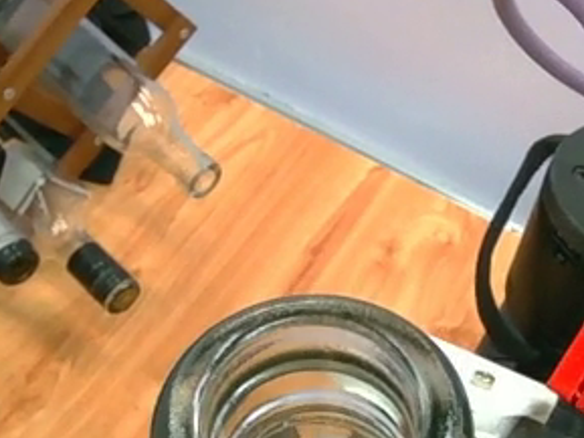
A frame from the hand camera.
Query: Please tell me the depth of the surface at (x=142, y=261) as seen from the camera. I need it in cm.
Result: 73.2 centimetres.
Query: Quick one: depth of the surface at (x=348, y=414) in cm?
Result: The camera is 10.4 centimetres from the surface at (x=348, y=414).
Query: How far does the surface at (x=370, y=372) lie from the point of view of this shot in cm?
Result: Close to 10.1 centimetres.
